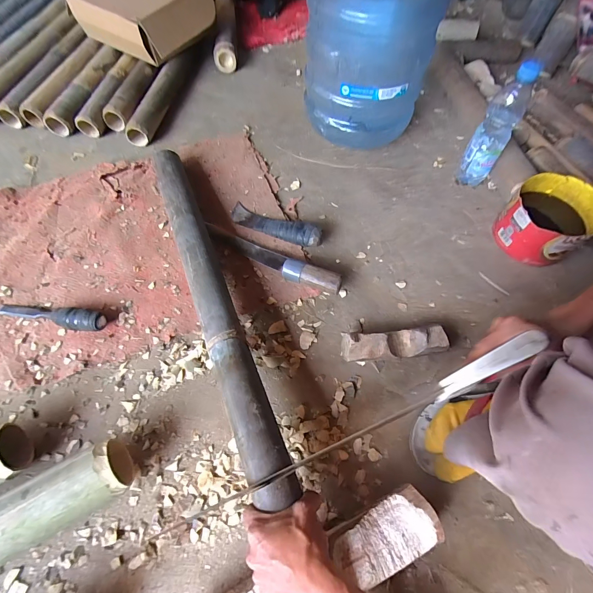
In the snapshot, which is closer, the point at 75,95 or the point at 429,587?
the point at 429,587

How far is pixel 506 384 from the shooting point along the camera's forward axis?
26.0cm

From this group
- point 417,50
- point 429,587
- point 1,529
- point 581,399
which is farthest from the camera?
point 417,50

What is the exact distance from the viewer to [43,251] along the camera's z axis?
0.611 metres

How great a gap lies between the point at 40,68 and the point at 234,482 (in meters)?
1.081

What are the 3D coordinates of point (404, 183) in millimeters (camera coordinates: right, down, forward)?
(239, -249, 717)

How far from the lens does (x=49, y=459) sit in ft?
1.491

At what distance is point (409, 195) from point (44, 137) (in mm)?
860

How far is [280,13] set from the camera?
1024 mm

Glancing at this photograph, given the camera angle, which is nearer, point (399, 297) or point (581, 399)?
point (581, 399)

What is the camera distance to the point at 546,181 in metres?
0.609

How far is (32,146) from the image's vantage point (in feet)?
2.471

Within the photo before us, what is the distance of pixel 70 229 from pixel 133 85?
419mm

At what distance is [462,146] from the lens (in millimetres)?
767

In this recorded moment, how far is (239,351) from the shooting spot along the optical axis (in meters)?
0.454

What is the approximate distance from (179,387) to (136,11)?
1182mm

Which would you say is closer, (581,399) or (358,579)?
(581,399)

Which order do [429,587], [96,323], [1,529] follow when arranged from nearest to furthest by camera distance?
[1,529] < [429,587] < [96,323]

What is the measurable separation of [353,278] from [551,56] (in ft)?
2.532

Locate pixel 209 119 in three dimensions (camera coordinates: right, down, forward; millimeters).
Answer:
(-222, -451, 825)

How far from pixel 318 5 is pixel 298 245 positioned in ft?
1.397

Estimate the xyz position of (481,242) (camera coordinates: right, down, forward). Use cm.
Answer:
(37.1, -10.8, 65.0)

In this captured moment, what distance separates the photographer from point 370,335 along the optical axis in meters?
0.521
